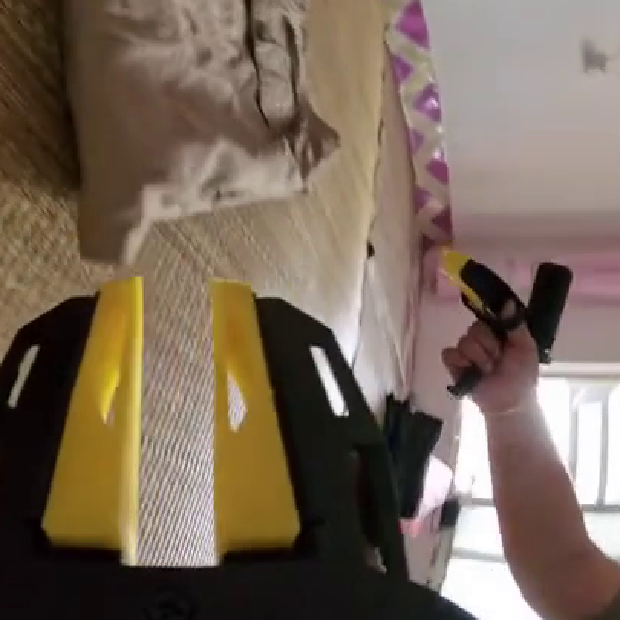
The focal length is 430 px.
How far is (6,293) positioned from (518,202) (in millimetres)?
2788

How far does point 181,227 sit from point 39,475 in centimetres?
30.1

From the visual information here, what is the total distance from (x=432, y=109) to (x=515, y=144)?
499mm

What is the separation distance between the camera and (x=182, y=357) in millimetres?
351

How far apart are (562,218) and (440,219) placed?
0.790 metres

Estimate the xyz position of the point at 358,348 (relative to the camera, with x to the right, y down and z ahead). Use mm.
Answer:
(118, 90, 1046)

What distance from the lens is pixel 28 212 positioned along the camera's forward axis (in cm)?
20.3

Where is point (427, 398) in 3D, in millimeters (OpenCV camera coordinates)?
(725, 528, 2619)

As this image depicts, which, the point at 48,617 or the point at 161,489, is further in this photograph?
the point at 161,489

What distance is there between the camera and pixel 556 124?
1937 millimetres

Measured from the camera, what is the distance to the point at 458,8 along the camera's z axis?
1.522 metres

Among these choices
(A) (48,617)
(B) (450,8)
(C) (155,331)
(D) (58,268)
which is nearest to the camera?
(A) (48,617)

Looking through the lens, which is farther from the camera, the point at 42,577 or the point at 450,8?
the point at 450,8

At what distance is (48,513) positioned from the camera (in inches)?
2.26

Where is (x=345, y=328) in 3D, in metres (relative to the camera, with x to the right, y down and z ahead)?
(0.071, 0.036, 0.869)

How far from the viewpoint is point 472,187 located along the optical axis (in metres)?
2.488

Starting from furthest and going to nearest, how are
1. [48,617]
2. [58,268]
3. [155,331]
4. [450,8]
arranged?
1. [450,8]
2. [155,331]
3. [58,268]
4. [48,617]

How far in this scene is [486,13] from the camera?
151.1 cm

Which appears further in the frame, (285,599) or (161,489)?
(161,489)

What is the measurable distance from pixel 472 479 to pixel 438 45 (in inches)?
88.36

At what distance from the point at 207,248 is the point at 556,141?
2299mm

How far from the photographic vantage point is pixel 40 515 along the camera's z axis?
0.057 meters

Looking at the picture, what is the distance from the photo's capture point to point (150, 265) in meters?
0.305
